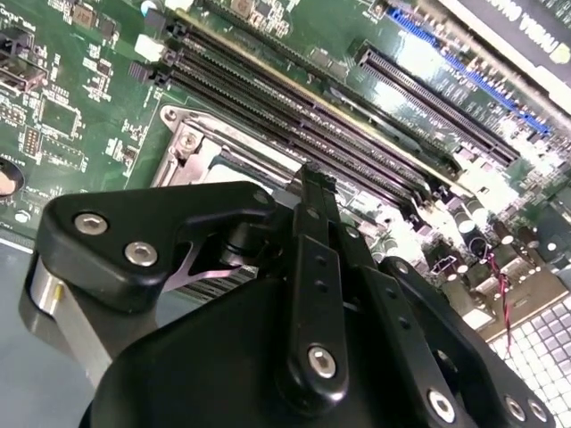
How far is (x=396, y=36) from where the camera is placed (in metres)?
0.141

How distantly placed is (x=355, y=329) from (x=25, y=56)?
0.172m

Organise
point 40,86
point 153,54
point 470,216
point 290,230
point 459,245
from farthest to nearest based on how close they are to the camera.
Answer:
1. point 459,245
2. point 470,216
3. point 40,86
4. point 153,54
5. point 290,230

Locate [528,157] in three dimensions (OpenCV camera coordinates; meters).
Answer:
(0.120, -0.027, 0.172)

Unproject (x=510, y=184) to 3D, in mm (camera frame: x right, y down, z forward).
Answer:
(117, -15, 182)

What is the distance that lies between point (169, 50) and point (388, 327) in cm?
12.3

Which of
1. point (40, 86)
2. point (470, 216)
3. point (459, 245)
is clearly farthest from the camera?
point (459, 245)

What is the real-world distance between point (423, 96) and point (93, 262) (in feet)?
0.443

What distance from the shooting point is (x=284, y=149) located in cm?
17.1

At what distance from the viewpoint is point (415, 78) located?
0.144 metres

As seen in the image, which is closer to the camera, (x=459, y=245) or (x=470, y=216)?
(x=470, y=216)

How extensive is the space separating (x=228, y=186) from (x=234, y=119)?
0.064 meters

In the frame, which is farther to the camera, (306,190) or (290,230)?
(306,190)

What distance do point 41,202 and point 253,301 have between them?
0.177 meters

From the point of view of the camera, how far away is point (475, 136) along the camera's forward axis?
157mm

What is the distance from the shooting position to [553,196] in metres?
0.185

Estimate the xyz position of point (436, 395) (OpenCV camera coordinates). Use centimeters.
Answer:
(2.8, 3.4, 6.5)

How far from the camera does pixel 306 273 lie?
0.083m

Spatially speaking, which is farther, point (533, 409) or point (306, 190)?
point (306, 190)

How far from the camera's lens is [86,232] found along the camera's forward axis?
70 millimetres

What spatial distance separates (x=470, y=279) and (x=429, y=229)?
62 mm

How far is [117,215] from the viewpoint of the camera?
0.256 feet

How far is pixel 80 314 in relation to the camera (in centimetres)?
6.7
